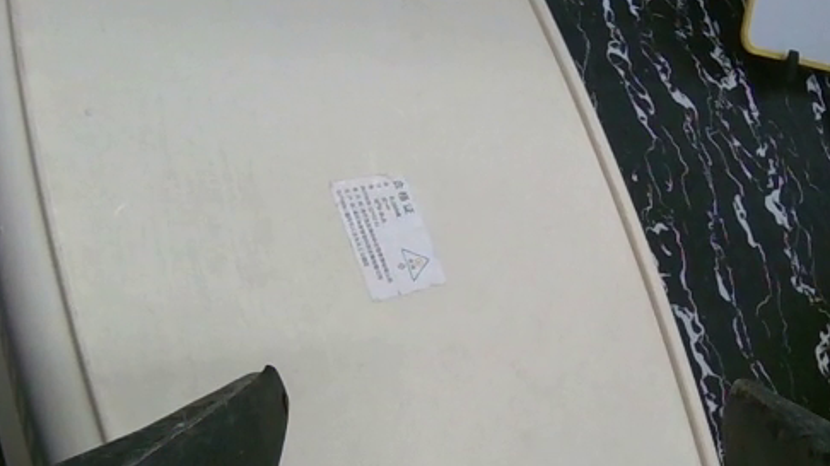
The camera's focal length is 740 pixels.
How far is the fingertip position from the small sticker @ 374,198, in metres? roughly 0.146 meters
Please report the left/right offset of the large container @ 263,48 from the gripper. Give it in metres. 0.090 meters to the left
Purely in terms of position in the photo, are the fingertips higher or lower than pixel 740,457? higher
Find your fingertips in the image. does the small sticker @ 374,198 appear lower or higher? higher
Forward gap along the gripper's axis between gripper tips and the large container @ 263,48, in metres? roughly 0.164 meters
